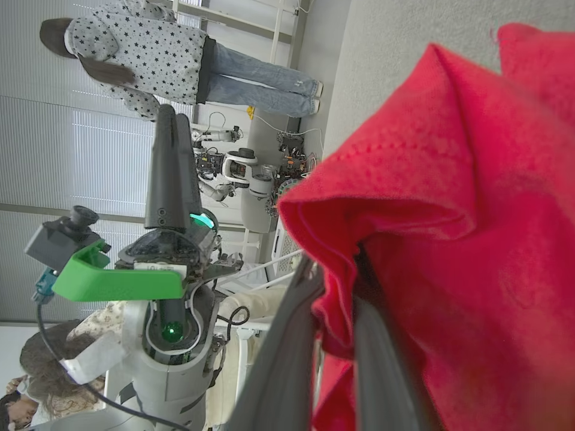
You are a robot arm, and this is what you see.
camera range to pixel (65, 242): 24.2cm.
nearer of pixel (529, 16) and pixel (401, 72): Pixel (529, 16).
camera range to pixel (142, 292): 20.4cm.
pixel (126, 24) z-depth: 134.5cm.
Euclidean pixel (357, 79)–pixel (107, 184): 286.6cm.
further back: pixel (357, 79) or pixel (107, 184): Pixel (107, 184).
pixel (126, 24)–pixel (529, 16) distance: 163.5cm.
